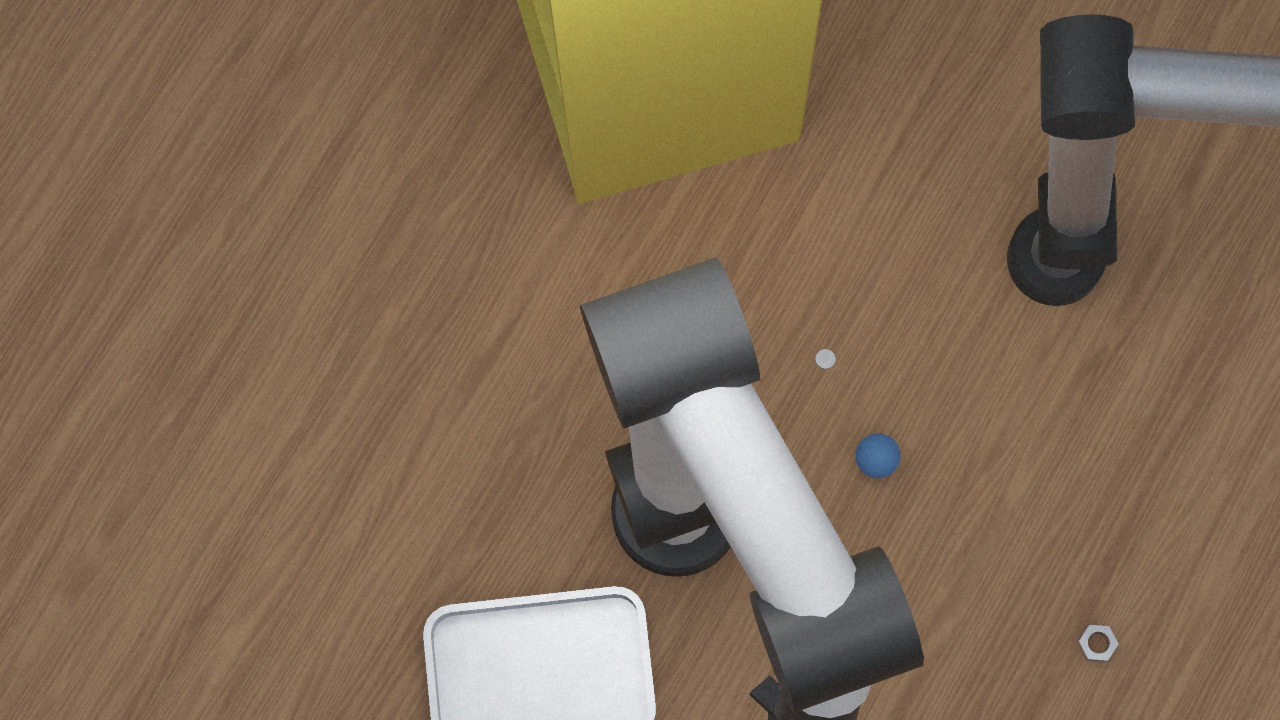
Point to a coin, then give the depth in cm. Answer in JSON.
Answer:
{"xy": [825, 358], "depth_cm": 246.9}

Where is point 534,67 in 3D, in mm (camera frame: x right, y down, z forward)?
(-105, -290, 2540)

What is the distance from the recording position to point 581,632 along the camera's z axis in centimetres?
241.3

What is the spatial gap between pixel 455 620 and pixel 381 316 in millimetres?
306

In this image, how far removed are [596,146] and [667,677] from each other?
502 mm

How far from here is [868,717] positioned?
7.856 ft

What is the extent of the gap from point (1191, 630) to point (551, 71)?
0.82 metres

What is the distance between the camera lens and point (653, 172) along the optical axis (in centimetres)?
247.9

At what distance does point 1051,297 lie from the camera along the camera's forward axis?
8.033 ft

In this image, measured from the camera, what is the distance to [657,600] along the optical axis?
242.1cm

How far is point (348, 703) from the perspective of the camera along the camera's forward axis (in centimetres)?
240.4

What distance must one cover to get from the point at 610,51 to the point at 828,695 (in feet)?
1.91

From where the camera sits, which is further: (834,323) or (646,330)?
(834,323)

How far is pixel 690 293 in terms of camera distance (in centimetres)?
176.4

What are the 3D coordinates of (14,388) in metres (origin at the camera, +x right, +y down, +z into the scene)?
(-0.605, 0.028, 2.475)

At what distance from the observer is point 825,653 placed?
1.84 m

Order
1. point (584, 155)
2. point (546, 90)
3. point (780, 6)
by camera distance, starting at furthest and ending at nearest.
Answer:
1. point (546, 90)
2. point (584, 155)
3. point (780, 6)

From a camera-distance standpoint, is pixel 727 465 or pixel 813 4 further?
pixel 813 4
